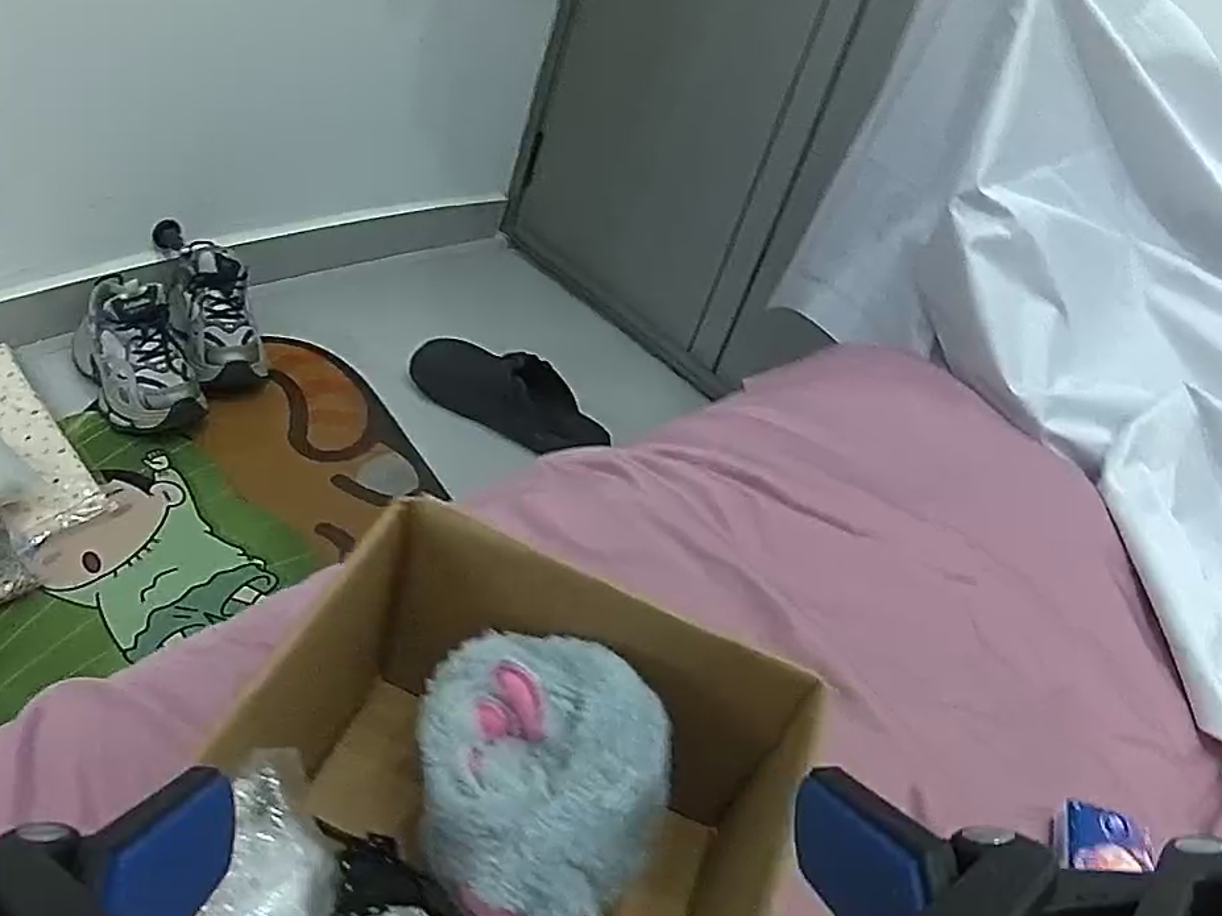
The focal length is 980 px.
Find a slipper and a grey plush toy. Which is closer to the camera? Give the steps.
Slipper: pixel (512, 394), depth ≈ 121.8 cm
Grey plush toy: pixel (541, 734), depth ≈ 28.6 cm
Depths: 28.6 < 121.8
Answer: grey plush toy
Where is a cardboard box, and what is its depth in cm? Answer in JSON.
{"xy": [431, 579], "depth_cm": 32.6}
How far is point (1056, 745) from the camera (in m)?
0.419
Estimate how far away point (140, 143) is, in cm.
110.8
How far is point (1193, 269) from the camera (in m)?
0.672
